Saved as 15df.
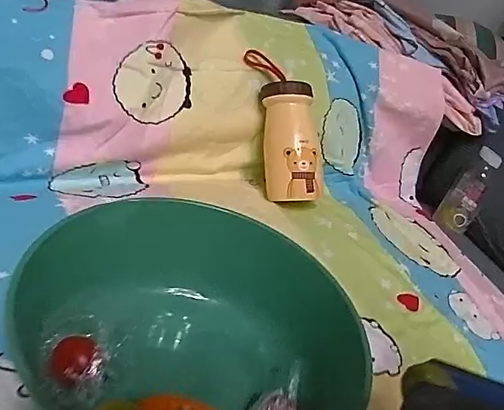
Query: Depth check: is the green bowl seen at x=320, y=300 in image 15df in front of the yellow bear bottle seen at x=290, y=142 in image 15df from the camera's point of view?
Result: yes
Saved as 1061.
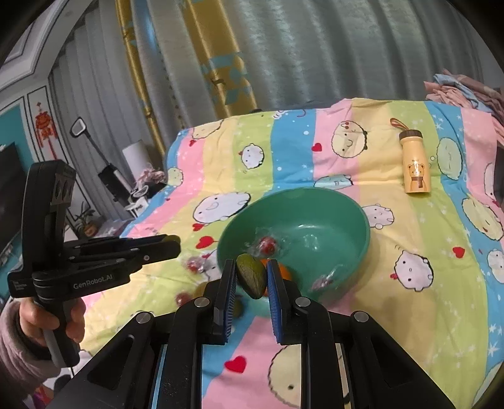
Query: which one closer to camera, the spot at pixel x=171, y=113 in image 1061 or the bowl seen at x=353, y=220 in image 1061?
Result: the bowl seen at x=353, y=220 in image 1061
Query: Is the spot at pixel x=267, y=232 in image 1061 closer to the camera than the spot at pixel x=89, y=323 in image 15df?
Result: no
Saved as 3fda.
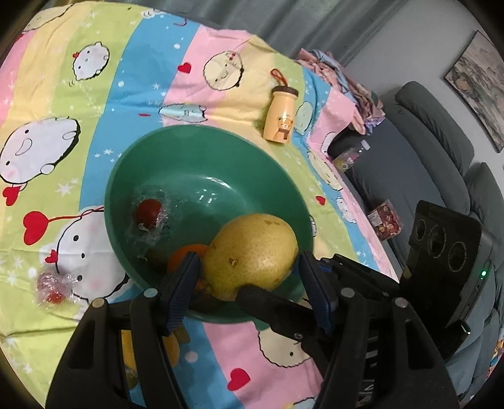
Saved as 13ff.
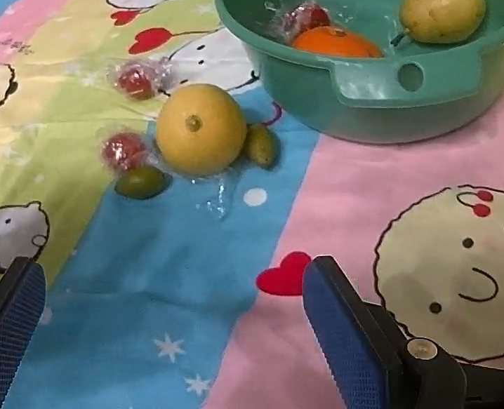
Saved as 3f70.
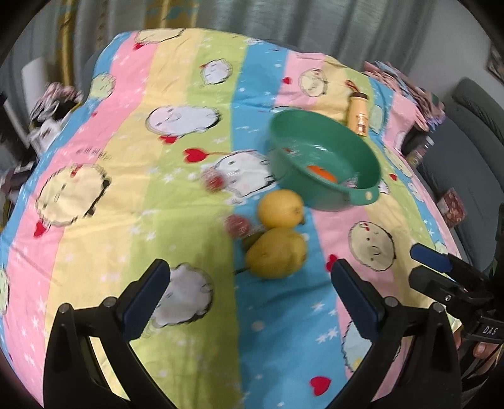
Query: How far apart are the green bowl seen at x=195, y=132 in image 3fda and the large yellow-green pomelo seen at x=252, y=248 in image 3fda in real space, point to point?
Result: about 0.167m
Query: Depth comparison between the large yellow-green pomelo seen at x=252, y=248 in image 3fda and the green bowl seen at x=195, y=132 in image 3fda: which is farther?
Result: the green bowl
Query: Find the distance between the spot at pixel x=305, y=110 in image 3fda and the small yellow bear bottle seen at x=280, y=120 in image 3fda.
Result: about 0.181m
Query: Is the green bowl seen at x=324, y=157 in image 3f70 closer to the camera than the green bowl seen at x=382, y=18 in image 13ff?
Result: no
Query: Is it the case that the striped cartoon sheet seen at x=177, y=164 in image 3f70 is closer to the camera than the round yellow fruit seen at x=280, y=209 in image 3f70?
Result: no
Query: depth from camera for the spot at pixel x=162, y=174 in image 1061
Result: about 0.894m
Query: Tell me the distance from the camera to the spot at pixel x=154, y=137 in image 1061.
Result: about 1.140m
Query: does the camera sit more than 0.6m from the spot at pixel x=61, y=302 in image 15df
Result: no
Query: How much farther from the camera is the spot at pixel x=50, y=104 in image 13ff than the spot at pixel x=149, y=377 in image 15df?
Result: 0.068m
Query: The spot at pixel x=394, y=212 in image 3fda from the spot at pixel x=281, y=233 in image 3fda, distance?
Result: about 0.654m
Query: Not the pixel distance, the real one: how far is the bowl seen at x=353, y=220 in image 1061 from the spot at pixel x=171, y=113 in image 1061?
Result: about 1.134m
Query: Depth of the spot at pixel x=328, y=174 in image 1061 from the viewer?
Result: about 0.463m
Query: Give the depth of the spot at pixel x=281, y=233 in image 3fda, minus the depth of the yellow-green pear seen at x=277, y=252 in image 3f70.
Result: -0.068m
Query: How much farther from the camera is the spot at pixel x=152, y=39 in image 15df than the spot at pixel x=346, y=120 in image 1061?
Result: 0.086m
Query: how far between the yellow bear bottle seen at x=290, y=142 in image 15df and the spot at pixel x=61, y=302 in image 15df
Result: about 0.338m
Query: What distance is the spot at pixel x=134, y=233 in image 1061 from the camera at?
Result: about 0.526m
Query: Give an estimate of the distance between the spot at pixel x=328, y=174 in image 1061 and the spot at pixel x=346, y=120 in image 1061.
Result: about 0.148m
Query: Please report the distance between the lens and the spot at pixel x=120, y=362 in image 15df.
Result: about 0.281m
